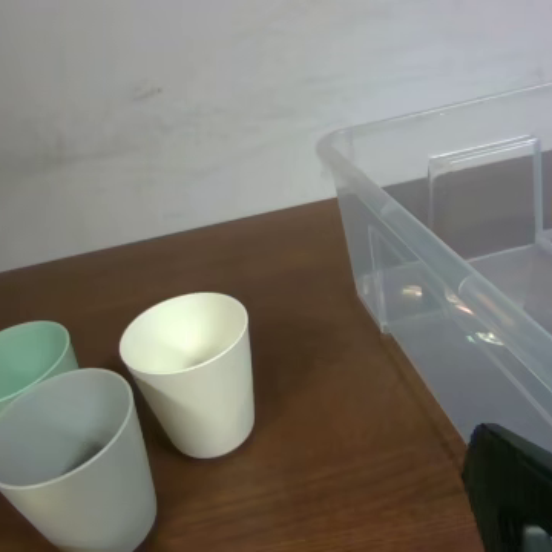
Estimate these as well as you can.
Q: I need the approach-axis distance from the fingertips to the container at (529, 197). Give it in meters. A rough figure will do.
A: 0.33
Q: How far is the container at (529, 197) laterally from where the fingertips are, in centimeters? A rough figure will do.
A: 25 to the right
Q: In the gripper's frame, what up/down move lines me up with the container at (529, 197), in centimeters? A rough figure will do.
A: 5 down
